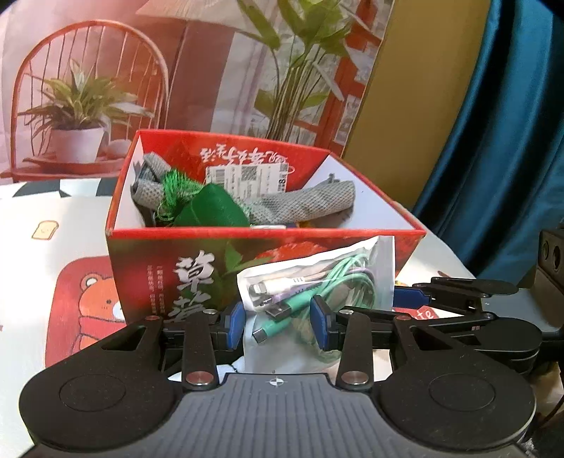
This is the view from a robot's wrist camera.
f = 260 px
- Which of pixel (177, 90) and pixel (191, 351) is at the front, depth-wise?
- pixel (191, 351)
- Range to pixel (314, 268)? (in cm) Roughly is fine.
- 17 cm
- Which is the more distant of pixel (430, 97) and pixel (76, 168)?
- pixel (430, 97)
- Estimate depth: pixel (454, 65). (in cm) Roughly is fine.
- 51 cm
- how far is it pixel (260, 94) to pixel (430, 97)
(in cm) Roughly is fine.
- 49 cm
- What's the camera depth reading for pixel (260, 94)? (in cm) Roughly is fine.
- 57 cm
- what's the real distance pixel (76, 168) to pixel (177, 90)
(in cm) Roughly is fine.
- 31 cm
